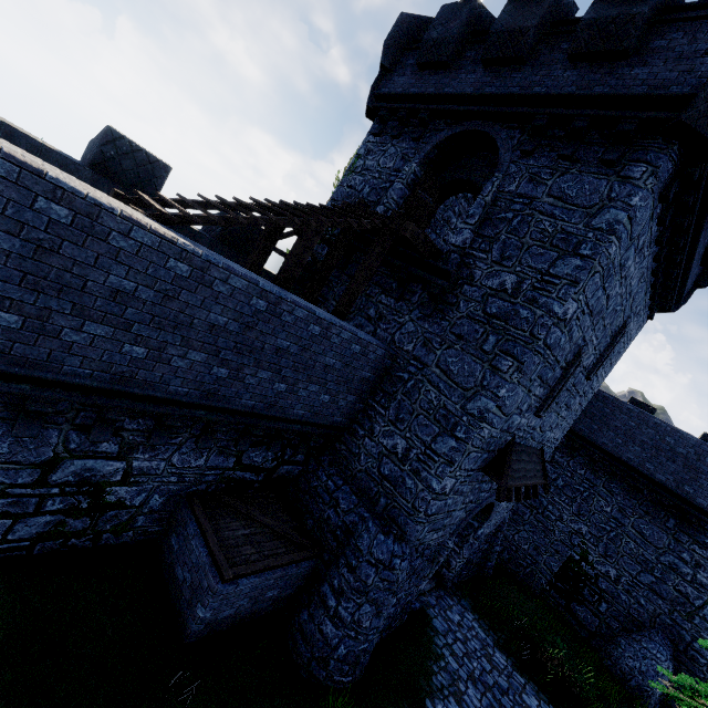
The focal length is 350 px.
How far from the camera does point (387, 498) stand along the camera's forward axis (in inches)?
359

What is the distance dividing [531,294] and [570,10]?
8.14 meters

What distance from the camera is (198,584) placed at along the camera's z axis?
709cm

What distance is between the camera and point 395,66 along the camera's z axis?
12.8m

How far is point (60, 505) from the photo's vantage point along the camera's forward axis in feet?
21.4

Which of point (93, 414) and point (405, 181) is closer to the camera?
point (93, 414)

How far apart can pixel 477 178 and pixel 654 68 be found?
174 inches

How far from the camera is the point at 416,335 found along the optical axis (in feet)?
32.4

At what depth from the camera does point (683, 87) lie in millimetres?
7094

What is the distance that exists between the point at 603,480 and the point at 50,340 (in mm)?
22027

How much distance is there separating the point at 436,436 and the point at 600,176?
23.2 ft

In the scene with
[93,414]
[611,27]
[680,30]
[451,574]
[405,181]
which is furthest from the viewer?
[451,574]

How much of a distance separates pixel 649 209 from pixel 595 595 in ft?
58.4

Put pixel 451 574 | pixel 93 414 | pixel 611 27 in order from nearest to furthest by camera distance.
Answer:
1. pixel 93 414
2. pixel 611 27
3. pixel 451 574

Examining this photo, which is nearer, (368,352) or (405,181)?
(368,352)

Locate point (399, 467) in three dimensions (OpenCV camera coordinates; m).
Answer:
(1.18, 2.93, 9.13)

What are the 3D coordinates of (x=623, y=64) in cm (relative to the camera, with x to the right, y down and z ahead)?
(603, -648, 793)

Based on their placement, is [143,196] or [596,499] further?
[596,499]

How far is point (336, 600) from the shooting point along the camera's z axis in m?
8.12

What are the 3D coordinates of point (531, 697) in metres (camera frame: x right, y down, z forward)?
(5.33, 10.31, 10.62)

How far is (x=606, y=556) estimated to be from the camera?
16.9 metres

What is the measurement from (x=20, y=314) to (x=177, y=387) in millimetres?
2391

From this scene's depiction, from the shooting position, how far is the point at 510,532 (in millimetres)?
19531
